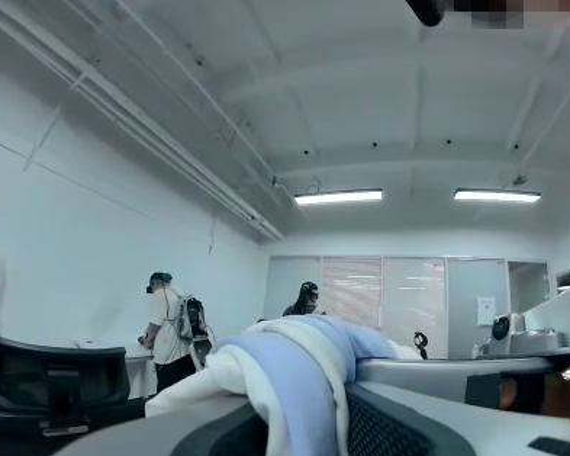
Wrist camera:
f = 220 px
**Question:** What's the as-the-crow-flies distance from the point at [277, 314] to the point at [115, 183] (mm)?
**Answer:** 3061 mm.

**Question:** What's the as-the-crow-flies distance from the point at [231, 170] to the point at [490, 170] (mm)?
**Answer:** 3984 mm.

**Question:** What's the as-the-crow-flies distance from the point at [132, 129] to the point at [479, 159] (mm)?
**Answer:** 3985 mm.

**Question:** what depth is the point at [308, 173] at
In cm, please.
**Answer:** 340.7 cm.

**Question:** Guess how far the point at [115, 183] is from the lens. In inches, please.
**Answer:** 78.5 in.

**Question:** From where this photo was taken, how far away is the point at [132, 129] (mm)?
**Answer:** 1846 mm.

